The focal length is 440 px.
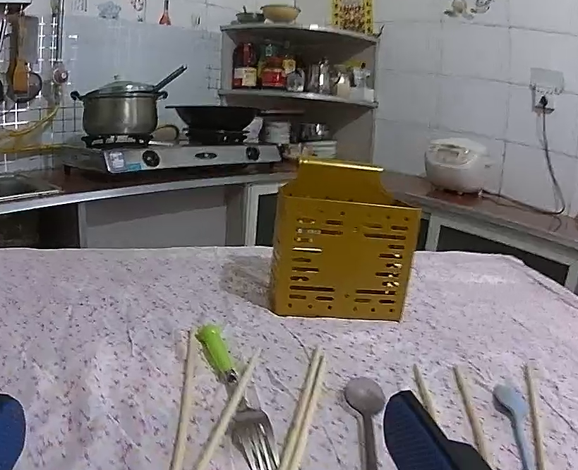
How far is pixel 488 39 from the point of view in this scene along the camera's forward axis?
1.626 m

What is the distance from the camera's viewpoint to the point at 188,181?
1.238 metres

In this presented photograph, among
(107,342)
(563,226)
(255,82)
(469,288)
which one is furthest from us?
(255,82)

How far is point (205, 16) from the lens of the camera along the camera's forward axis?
1.827 m

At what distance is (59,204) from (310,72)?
1369 mm

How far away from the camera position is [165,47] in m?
1.709

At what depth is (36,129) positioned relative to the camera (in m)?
1.339

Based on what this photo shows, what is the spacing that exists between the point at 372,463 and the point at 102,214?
3.399ft

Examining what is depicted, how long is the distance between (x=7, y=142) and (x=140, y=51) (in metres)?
0.679

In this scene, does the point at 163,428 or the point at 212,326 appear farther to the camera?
the point at 212,326

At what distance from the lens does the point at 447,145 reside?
1534 mm

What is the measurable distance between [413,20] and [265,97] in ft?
2.740

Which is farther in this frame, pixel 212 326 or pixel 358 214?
pixel 358 214

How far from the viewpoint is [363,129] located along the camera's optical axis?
2.123 meters

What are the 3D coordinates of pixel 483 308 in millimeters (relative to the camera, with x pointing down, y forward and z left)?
(92, 554, -272)

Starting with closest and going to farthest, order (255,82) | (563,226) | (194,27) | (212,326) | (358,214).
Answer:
(212,326) → (358,214) → (563,226) → (194,27) → (255,82)

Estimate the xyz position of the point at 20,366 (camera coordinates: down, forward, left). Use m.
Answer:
(0.107, 0.298, 0.218)

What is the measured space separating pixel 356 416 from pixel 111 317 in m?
0.256

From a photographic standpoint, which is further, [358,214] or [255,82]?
[255,82]

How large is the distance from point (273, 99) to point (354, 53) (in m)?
0.475

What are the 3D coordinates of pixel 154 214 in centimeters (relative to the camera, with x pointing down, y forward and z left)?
(-6.6, 125.7, 39.9)

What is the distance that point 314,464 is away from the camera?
0.849 feet

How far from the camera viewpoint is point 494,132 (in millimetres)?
1699
